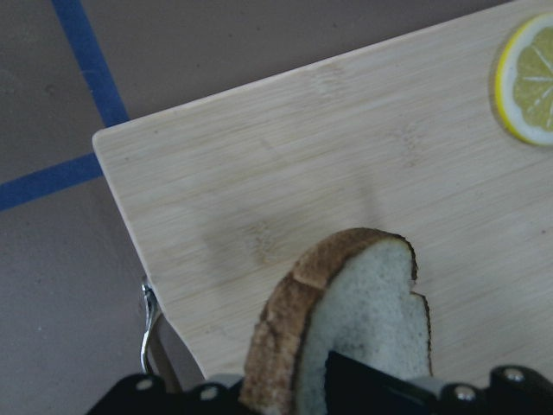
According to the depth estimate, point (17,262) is 16.3 cm from the camera.
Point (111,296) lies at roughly 17.3 cm from the camera.
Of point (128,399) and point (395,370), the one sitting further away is point (395,370).
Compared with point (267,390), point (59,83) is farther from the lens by 4.5 cm.
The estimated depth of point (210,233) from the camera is 16.4 cm.
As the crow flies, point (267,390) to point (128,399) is 3.6 cm.
